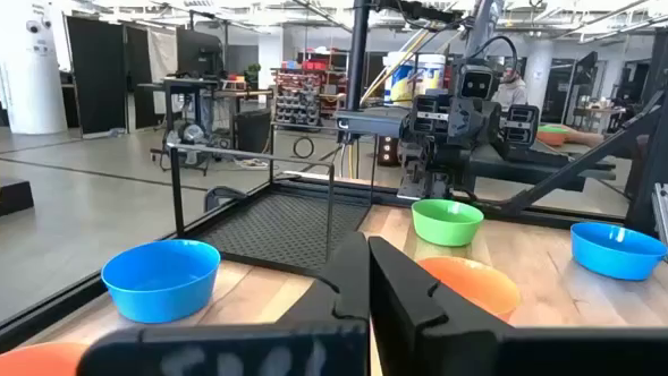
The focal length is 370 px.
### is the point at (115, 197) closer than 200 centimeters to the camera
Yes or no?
No.

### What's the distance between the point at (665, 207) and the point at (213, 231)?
approx 639 millimeters

